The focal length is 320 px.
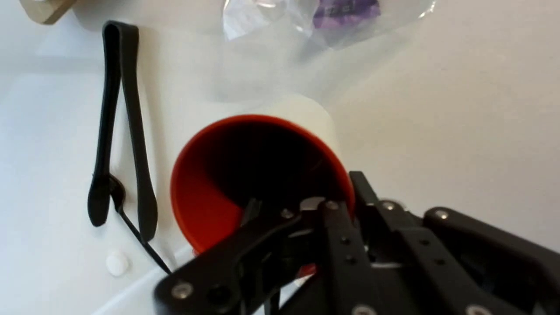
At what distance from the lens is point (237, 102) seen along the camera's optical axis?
0.967 feet

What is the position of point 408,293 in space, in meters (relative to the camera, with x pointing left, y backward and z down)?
(-0.034, -0.085, 0.036)

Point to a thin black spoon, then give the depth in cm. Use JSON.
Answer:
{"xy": [146, 250], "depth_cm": 36.3}

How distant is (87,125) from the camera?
1.228 feet

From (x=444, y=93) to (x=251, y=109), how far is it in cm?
15.7

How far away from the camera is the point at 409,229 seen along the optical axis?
10.4 cm

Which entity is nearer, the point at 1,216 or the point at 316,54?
the point at 316,54

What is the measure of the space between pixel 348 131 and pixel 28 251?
20.19 inches

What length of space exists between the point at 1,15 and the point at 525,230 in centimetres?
58.3

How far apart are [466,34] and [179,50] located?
0.785 feet

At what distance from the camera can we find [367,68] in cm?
24.7

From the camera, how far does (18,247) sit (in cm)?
49.0

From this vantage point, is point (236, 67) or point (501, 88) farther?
point (236, 67)

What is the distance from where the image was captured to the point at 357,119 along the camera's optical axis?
259 mm

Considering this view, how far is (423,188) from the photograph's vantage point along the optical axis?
25.1 centimetres

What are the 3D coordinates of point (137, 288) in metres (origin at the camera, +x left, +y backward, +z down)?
(0.183, -0.405, 0.164)

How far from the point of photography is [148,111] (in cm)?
33.5

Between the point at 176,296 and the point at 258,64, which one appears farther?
the point at 258,64
